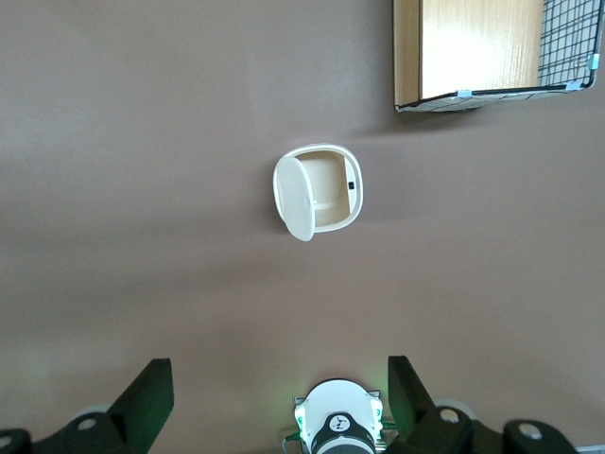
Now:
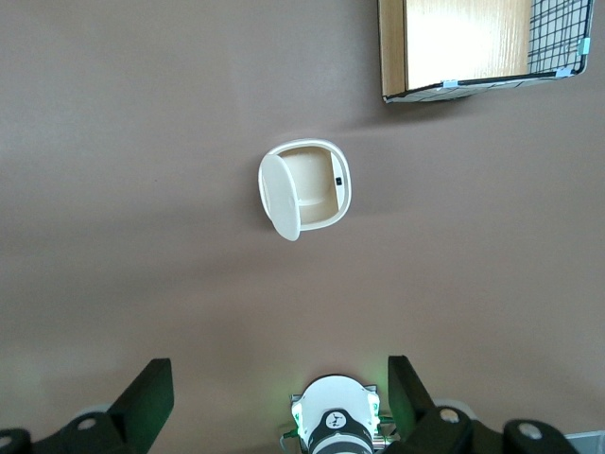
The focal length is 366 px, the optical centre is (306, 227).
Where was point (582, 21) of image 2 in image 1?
[592, 37]
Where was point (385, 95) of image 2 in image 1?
[397, 104]
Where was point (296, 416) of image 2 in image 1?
[299, 419]
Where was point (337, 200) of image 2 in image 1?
[348, 203]
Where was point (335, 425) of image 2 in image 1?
[338, 428]
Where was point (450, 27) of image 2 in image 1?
[464, 41]
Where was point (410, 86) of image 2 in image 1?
[424, 95]
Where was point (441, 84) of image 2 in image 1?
[456, 93]
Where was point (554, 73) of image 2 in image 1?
[564, 86]
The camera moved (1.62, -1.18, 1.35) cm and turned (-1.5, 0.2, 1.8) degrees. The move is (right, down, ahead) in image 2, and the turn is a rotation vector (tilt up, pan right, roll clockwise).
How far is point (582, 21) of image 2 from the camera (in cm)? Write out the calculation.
In image 1: (592, 37)
Lens distortion: small
With the camera's turn undone = (592, 37) rotated by (1.5, -0.2, -1.8) degrees = (588, 16)
Parallax in x = 588 − 582 = 6 px, too small to triangulate
Depth ≈ 37.7 cm
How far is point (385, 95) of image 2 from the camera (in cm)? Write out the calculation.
In image 1: (397, 104)
Lens distortion: small
With the camera's turn undone = (397, 104) rotated by (1.5, -0.2, -1.8) degrees = (392, 91)
Parallax in x = 392 − 385 = 7 px, too small to triangulate
Depth ≈ 61.4 cm
